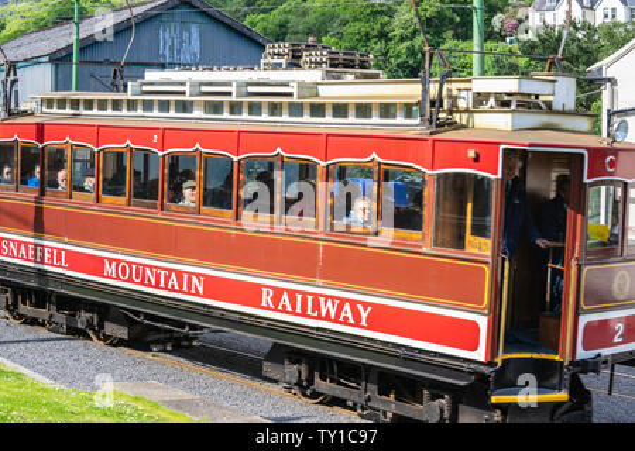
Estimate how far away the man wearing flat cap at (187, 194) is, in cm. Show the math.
Endpoints: (190, 179), (186, 205)
True span ≈ 31.0 cm
Apparent span = √((190 − 186)² + (205 − 179)²) = 26 px
Focal length ≈ 1000 px
Distance = focal length × true span / apparent span = 1000 × 31.0 / 26 = 1192.3 cm
